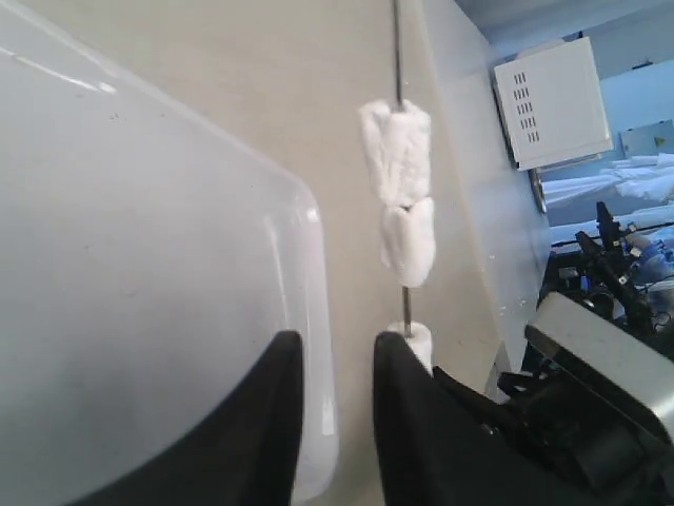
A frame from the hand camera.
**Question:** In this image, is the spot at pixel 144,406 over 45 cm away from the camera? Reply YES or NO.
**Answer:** NO

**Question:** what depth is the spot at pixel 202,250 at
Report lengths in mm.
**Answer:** The camera is 266 mm from the spot at pixel 202,250.

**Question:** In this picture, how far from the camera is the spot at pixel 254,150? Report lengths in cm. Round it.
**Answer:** 34 cm.

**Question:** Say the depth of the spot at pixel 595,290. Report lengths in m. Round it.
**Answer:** I'd estimate 1.49 m.

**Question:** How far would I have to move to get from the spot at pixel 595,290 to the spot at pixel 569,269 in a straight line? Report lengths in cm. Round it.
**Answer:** My estimate is 52 cm.

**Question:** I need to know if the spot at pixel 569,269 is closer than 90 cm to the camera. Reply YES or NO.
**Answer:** NO

